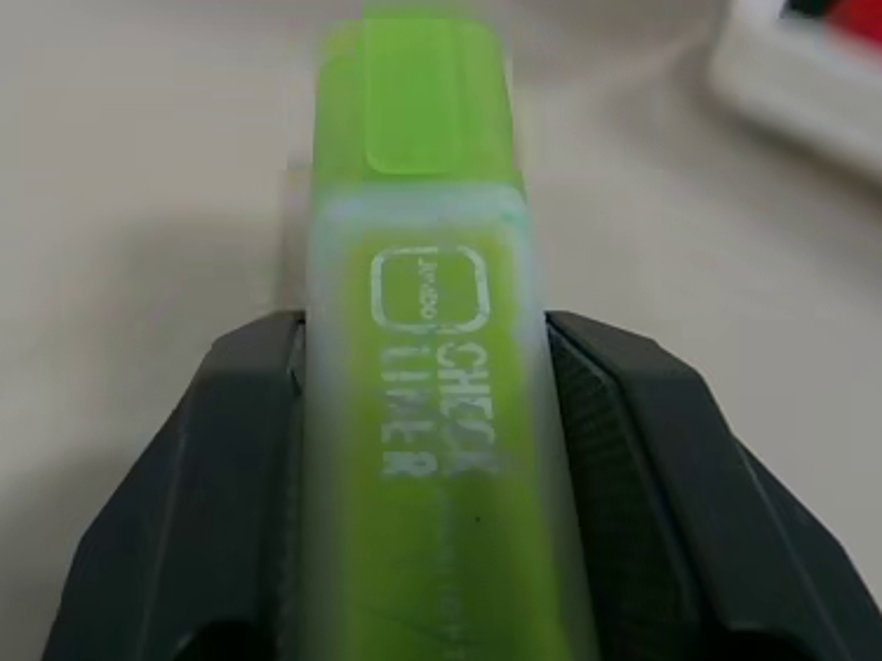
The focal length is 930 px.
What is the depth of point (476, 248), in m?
0.099
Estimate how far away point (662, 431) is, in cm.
7.4
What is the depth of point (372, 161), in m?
0.109
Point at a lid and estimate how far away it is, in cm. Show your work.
Location: (412, 92)
Edges: (318, 100), (507, 96)
Span in the image = sqrt((507 - 318)^2 + (100 - 96)^2) = 189 px
True span ≈ 2.4 cm
Distance = focal length * true span / span in the image = 930 * 2.4 / 189 = 11.8 cm
